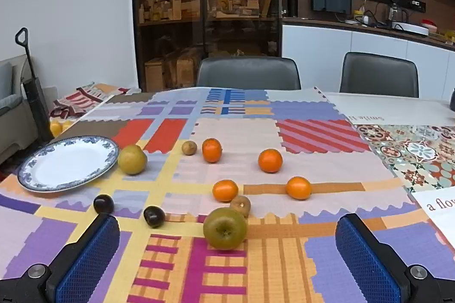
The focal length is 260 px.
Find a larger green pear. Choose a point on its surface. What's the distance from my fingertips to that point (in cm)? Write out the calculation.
Where the fingertips would meet: at (229, 210), depth ≈ 12.9 cm
Larger green pear: at (224, 228), depth ≈ 26.6 cm
Ahead = object depth − fingertip depth = 26.6 − 12.9 = 13.7 cm
Right of the fingertips ≈ -0.5 cm
Down from the fingertips ≈ 6.0 cm
Distance = √(ahead² + right² + down²) = √(13.7² + (-0.5)² + 6.0²) = 15.0 cm
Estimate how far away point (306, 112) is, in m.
0.680
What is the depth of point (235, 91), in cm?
87.4
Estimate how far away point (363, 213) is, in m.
0.321
